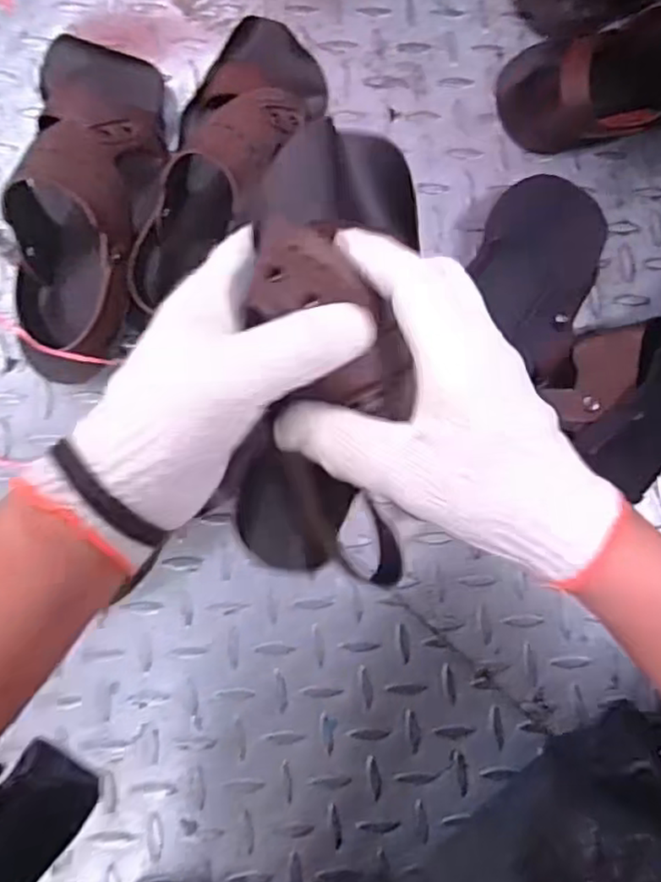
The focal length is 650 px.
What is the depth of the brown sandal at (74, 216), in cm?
48.3
